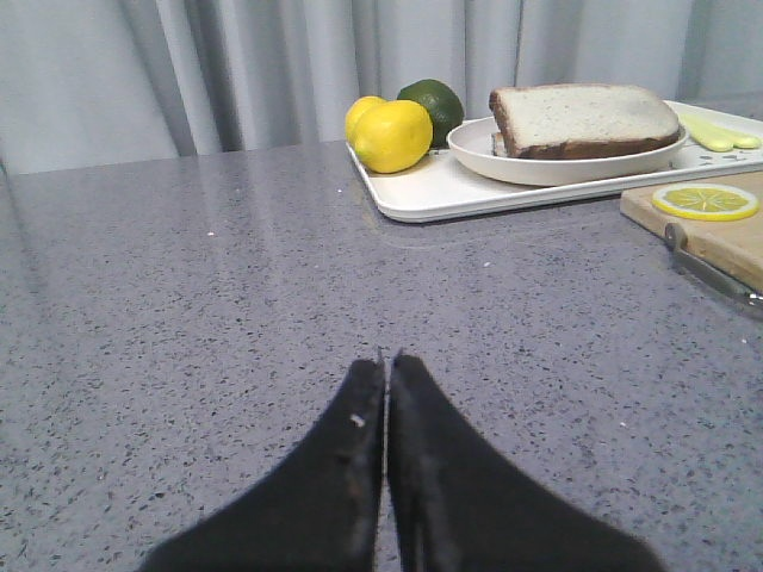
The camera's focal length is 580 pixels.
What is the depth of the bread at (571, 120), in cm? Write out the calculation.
True size ≈ 14.4 cm
Edge pixels: (497, 125), (676, 115)
Size in pixels = √((676 − 497)² + (125 − 115)²) = 179 px
Distance from the camera = focal length × true size ÷ size in pixels = 580 × 14.4 ÷ 179 = 46.7 cm
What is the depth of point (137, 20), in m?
0.640
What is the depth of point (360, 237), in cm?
41.0
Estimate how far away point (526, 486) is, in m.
0.073
